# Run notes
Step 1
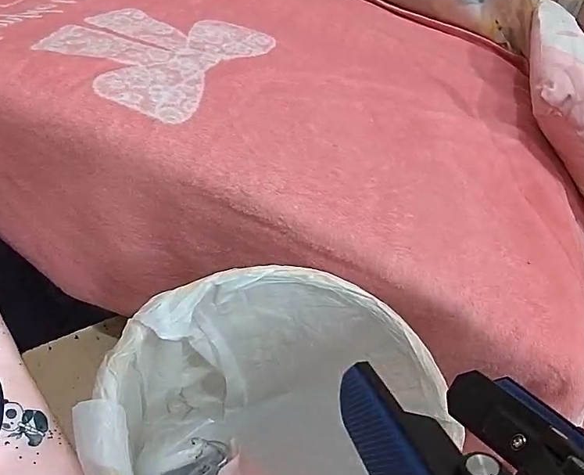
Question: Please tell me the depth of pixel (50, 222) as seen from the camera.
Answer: 46.0 cm

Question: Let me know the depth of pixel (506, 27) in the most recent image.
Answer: 81.8 cm

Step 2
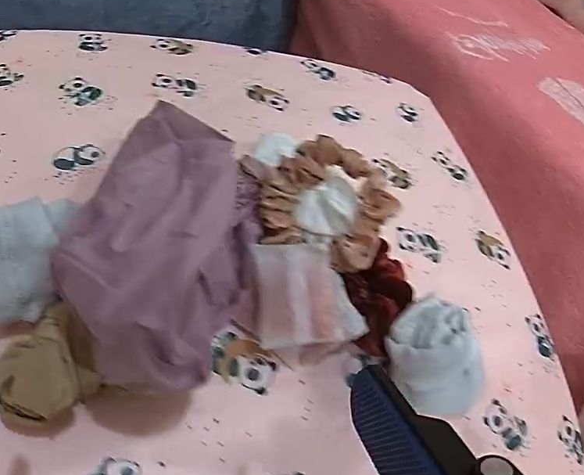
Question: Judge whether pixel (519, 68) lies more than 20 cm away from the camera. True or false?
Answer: true

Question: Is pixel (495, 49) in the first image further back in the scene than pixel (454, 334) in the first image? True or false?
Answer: true

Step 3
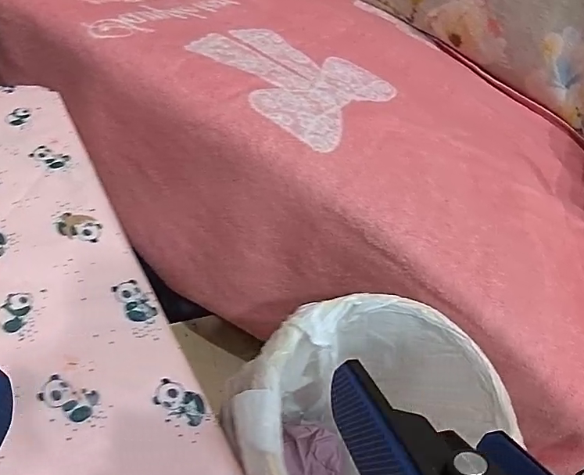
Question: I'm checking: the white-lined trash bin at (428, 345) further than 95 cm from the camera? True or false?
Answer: false

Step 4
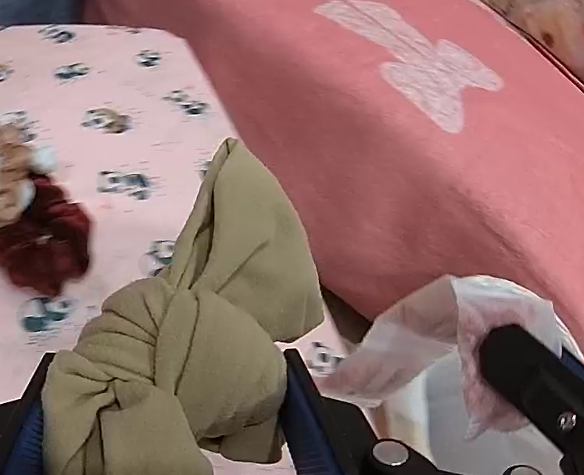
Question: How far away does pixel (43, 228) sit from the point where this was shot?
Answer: 24.2 cm

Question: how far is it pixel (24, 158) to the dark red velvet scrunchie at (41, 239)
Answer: 4.7 cm

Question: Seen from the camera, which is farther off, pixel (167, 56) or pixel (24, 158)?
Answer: pixel (167, 56)

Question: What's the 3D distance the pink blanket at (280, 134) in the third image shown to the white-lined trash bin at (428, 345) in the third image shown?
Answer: 24.3 cm

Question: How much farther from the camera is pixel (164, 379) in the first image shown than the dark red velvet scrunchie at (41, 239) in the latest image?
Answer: 10.9 cm

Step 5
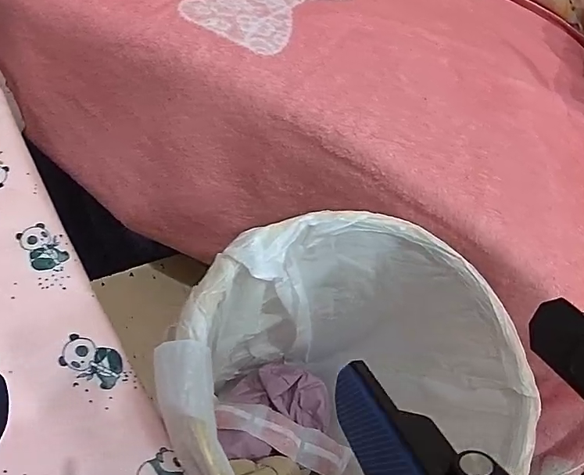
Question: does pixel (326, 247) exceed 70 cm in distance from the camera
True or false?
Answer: false

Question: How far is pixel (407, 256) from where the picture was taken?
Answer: 36.1 cm

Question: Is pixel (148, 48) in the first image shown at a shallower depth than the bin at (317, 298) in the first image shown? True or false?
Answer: false

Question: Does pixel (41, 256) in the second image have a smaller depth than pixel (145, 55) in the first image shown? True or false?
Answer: true

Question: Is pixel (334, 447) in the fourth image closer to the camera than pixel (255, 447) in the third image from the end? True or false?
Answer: true

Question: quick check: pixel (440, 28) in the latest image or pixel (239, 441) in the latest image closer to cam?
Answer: pixel (239, 441) in the latest image

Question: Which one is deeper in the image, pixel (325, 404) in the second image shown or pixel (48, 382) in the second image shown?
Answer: pixel (325, 404) in the second image shown

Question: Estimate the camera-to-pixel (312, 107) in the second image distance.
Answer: 38.7 cm

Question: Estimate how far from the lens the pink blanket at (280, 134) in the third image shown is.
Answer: 46.0 cm

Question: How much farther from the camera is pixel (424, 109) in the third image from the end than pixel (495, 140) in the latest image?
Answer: 22.4 cm

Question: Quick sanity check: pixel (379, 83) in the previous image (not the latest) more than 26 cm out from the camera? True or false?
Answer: true

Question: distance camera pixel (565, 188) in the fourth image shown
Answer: 51.4 cm

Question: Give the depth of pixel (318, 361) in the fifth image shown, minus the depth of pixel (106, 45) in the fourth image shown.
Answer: 7.0 cm

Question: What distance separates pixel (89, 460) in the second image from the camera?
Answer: 17.8 cm

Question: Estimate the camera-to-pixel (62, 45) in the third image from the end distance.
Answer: 48.8 cm

